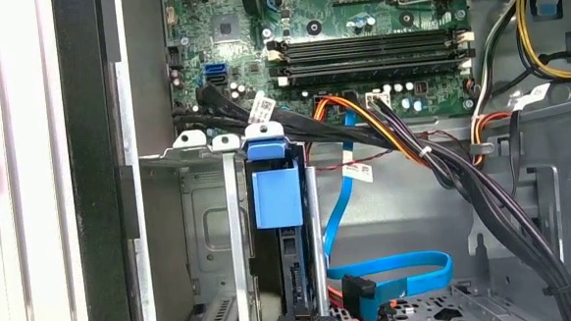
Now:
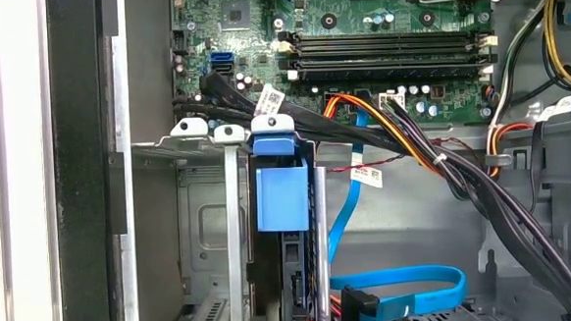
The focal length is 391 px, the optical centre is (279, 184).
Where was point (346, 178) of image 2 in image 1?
[339, 175]
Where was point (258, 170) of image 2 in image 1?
[254, 173]
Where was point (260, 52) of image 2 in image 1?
[251, 61]
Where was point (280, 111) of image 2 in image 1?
[272, 117]
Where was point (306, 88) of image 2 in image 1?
[297, 93]
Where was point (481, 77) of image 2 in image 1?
[461, 71]
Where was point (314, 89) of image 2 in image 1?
[304, 93]
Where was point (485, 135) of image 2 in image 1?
[469, 126]
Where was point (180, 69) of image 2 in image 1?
[176, 82]
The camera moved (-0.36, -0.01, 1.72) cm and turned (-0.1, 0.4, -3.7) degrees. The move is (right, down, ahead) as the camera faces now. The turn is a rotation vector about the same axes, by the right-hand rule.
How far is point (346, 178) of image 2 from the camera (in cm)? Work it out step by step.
Same point in image 1: (339, 175)
Lens distortion: small
Corrected for the turn = (339, 175) rotated by (0.1, -0.4, 3.7) degrees = (337, 178)
Parallax in x = 337 - 346 = -9 px, too small to triangulate
Depth by eye: about 31.8 cm
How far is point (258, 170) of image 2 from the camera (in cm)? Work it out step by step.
Same point in image 1: (254, 173)
Lens distortion: small
Corrected for the turn = (254, 173) rotated by (0.1, -0.4, 3.7) degrees = (252, 171)
Parallax in x = 252 - 258 = -6 px, too small to triangulate
Depth by eye: about 15.9 cm
